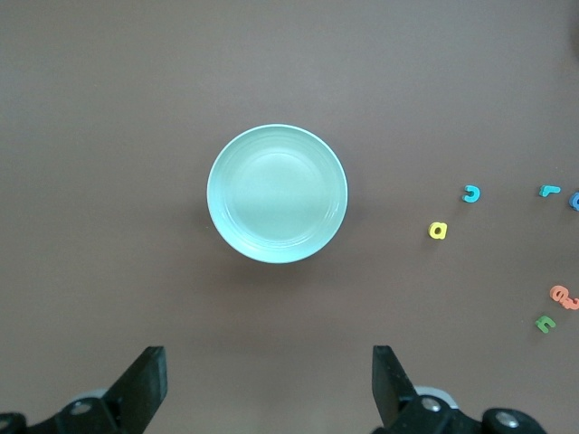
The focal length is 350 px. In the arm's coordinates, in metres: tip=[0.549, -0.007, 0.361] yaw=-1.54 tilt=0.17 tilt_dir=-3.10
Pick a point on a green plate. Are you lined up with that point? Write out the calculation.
Green plate: pixel (278, 185)
Where the gripper would land: (284, 200)
Error right in the picture ≈ -0.008 m
Error up in the picture ≈ 0.022 m
Picture right, in the arm's axes = (cos(yaw), sin(yaw)) = (cos(-1.54), sin(-1.54)) = (0.031, -1.000)
Picture up, in the arm's axes = (-sin(yaw), cos(yaw)) = (1.000, 0.031)
Move = error right × picture right + error up × picture up = -0.008 × (0.031, -1.000) + 0.022 × (1.000, 0.031) = (0.022, 0.009) m
Goal = tip + move = (0.549, -0.007) + (0.022, 0.009) = (0.571, 0.002) m
Distance to move = √(0.022² + 0.009²) = 0.024 m
Lined up (within 0.02 m)? 0.024 ≥ 0.02, so no
